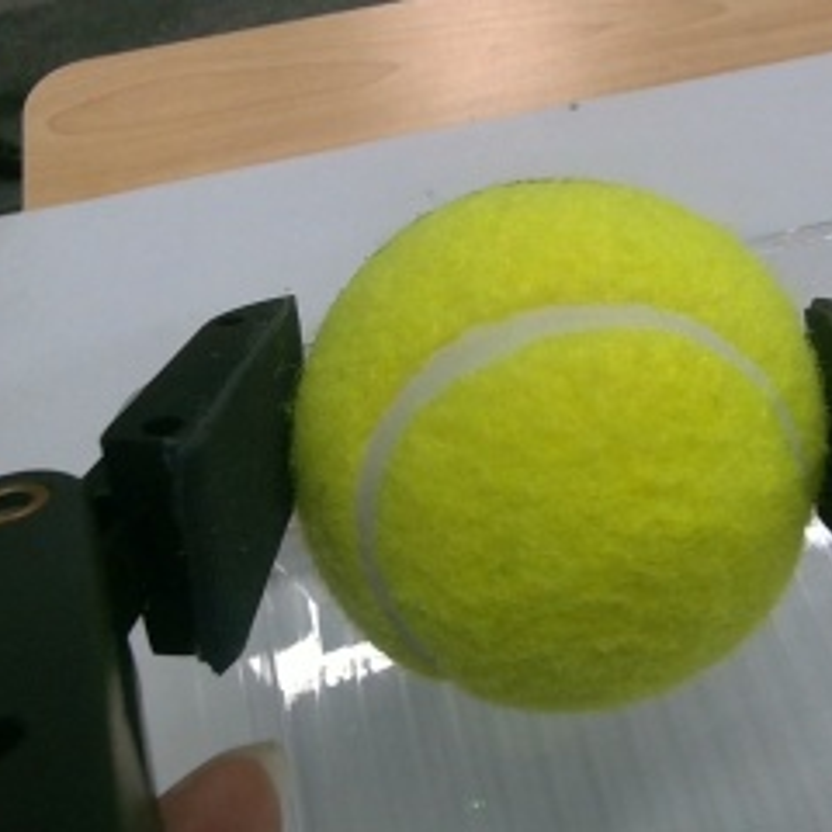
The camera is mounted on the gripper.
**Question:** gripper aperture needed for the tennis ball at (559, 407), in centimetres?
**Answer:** 6.7

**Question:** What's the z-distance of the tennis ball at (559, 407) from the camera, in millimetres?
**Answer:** 79

